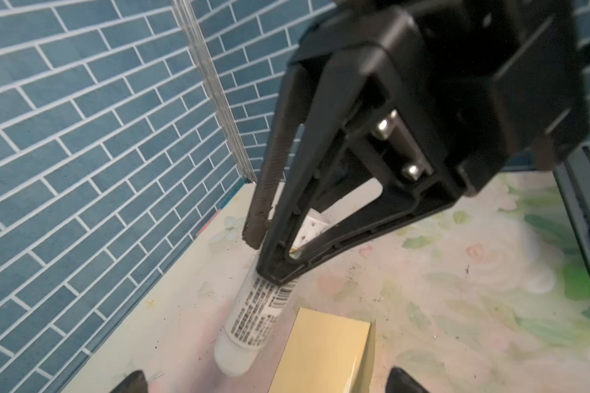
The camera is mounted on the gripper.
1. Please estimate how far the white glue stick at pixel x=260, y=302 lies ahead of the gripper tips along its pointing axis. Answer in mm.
roughly 32 millimeters
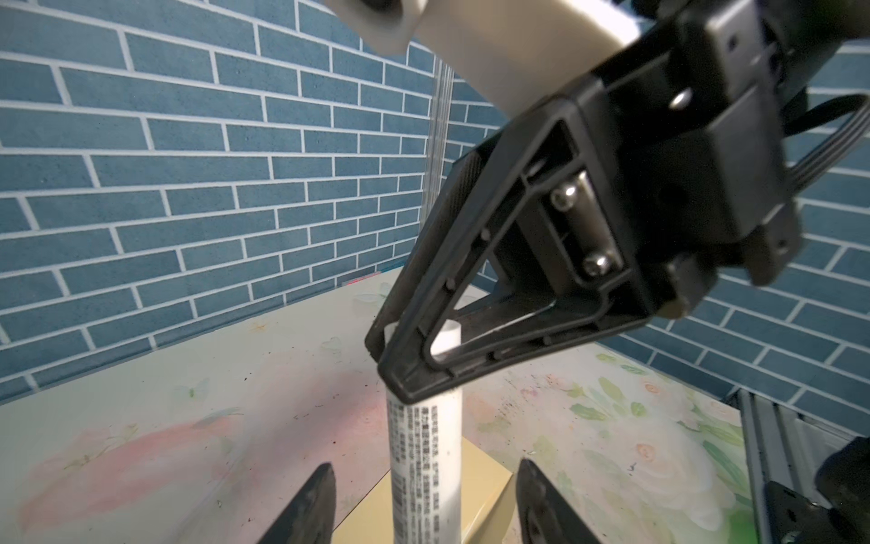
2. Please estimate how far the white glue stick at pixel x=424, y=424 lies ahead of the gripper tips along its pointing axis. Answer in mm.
roughly 6 millimeters
